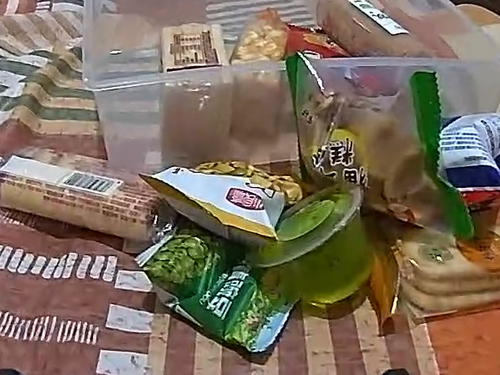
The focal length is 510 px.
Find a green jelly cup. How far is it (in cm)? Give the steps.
Position in the image: (320, 255)
Opposite edges: (288, 291), (362, 202)
Size in the image = sqrt((362 - 288)^2 + (291 - 202)^2) = 116 px
Actual size: about 5.1 cm
Depth = focal length * actual size / size in the image = 510 * 5.1 / 116 = 22.4 cm
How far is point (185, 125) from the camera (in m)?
0.269
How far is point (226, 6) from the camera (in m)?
0.370
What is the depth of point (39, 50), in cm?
37.4
